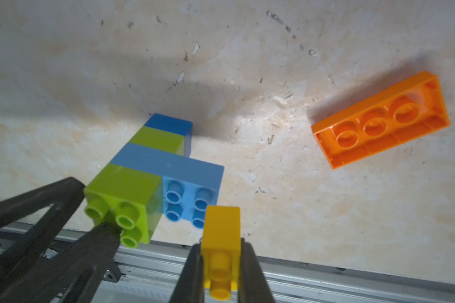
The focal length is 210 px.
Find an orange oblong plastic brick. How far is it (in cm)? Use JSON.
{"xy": [378, 122], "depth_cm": 12.8}
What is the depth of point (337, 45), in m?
0.12
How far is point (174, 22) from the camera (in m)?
0.13
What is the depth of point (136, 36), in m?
0.14
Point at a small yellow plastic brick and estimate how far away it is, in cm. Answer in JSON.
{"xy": [221, 231], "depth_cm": 7.9}
